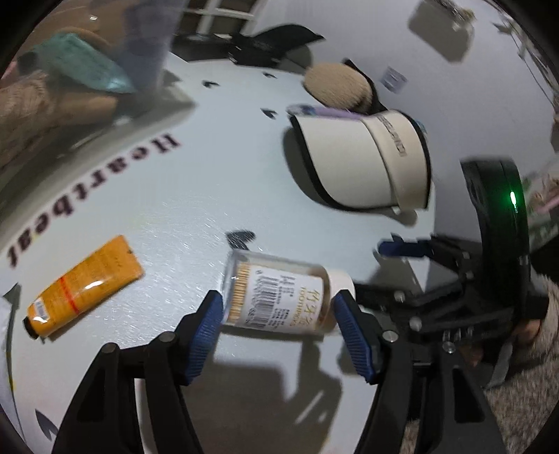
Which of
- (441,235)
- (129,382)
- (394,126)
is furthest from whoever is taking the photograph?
(394,126)

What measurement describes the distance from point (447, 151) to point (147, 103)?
620 mm

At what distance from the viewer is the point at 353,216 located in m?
0.24

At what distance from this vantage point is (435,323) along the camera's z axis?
0.295 feet

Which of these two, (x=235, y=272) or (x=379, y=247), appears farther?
(x=379, y=247)

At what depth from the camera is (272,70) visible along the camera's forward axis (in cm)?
37.5

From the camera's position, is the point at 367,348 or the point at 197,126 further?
the point at 197,126

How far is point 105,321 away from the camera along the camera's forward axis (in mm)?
103

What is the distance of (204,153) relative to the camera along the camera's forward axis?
198mm

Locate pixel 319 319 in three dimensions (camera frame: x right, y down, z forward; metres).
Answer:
(0.025, 0.048, 0.122)

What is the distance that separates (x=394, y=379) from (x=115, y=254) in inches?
6.74

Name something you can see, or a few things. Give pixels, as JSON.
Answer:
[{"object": "clear toothpick jar", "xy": [279, 297]}, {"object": "orange tube", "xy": [83, 285]}]

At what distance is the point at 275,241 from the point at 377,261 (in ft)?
0.41

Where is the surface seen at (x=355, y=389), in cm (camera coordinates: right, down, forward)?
(6.9, 13.5, 14.9)

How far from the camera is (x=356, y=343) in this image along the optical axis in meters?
0.08

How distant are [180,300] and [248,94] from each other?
0.31 m

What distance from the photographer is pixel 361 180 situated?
218 mm

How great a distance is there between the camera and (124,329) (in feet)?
0.35
